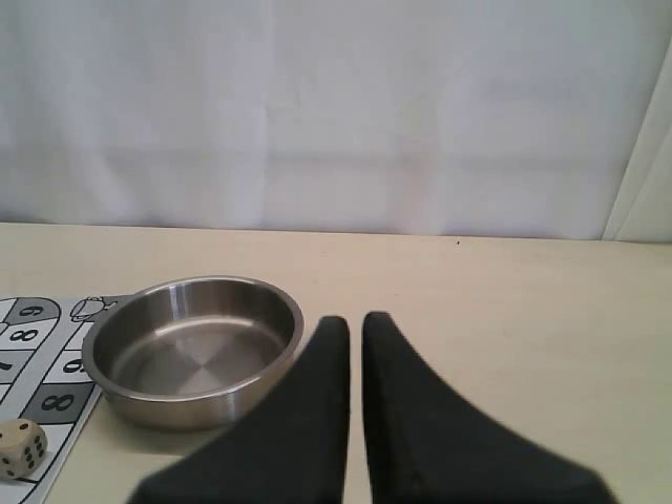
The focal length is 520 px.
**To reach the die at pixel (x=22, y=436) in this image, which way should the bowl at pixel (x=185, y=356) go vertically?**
Down

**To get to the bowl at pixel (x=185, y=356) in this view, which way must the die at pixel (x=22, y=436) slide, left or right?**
Right

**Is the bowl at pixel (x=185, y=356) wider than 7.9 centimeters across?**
Yes

